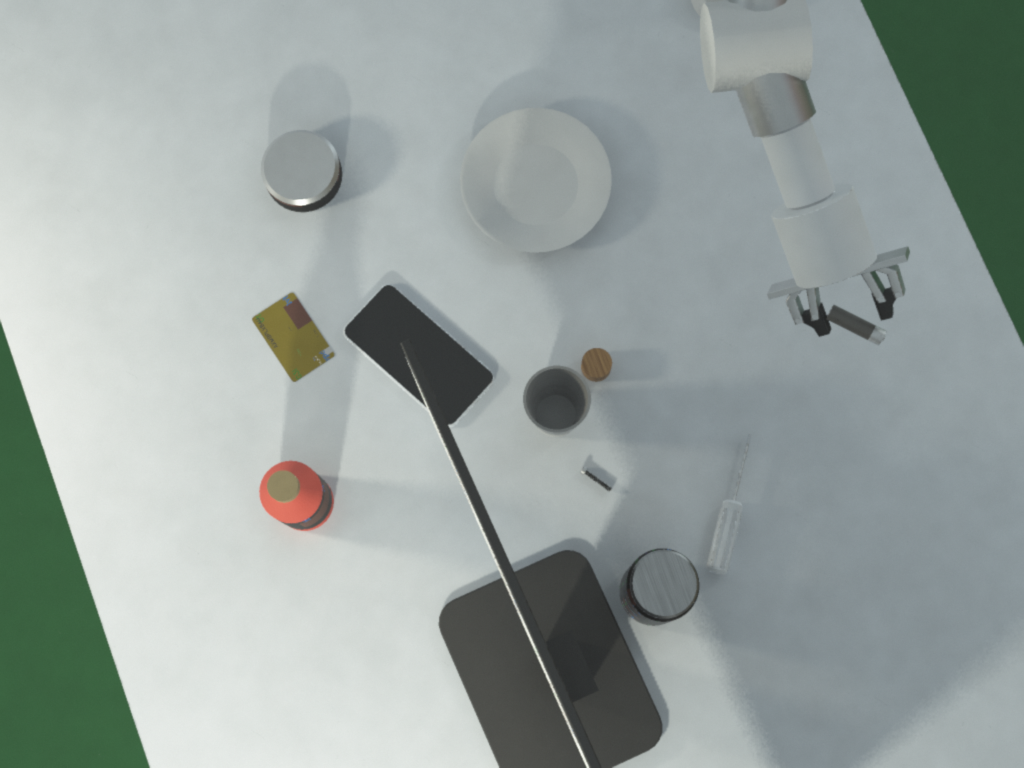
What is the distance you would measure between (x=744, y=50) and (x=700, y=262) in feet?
1.52

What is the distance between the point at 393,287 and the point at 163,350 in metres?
0.26

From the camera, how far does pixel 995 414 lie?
156.6 cm

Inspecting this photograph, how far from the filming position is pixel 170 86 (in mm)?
1652

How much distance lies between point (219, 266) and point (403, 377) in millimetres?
239

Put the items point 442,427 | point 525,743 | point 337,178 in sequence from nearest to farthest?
point 442,427 → point 525,743 → point 337,178

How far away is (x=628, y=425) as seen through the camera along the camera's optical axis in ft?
5.15

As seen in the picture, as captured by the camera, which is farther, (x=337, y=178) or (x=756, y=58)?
(x=337, y=178)

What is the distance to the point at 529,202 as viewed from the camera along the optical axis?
161.5cm

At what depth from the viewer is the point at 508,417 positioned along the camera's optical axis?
5.166 feet

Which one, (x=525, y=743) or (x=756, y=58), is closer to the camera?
(x=756, y=58)

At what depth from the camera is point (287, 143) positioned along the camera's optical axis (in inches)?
63.00

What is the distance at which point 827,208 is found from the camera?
1197mm

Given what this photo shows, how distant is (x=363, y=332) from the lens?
1.59 meters

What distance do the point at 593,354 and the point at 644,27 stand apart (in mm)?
384

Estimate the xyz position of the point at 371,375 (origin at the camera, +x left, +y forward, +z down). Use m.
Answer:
(0.150, 1.586, -0.009)

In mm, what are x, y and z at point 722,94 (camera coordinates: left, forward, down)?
(-233, 1639, -320)

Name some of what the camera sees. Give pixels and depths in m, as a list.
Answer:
- cup [556,400]: 1.573 m
- bottle [296,496]: 1.431 m
